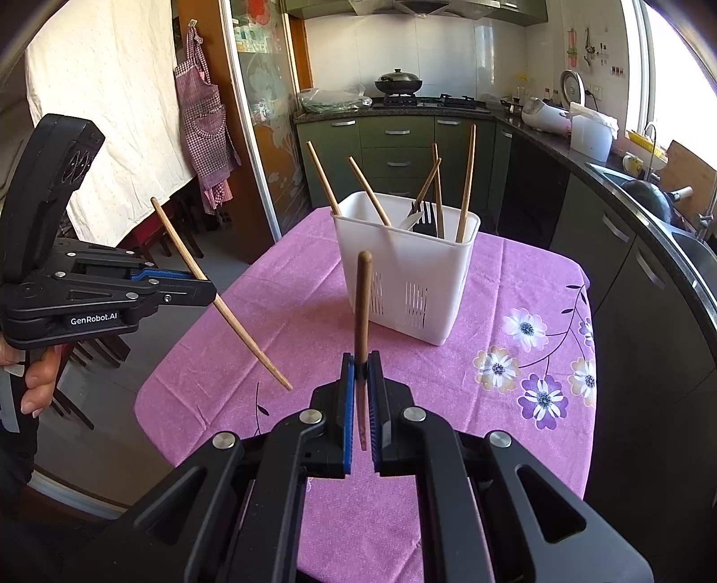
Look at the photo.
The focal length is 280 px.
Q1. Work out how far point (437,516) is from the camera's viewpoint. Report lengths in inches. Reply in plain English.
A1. Point (437,516) has a depth from the camera of 1.7 in.

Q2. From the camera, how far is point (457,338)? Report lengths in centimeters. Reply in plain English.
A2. The distance from the camera to point (457,338) is 33.8 cm.

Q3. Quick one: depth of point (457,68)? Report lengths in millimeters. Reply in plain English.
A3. The distance between the lens and point (457,68) is 1467 mm.

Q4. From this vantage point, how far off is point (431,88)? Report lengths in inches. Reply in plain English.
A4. From the viewpoint of this photo, point (431,88) is 64.0 in away.

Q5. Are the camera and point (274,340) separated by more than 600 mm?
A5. no

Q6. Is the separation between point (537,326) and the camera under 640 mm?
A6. yes

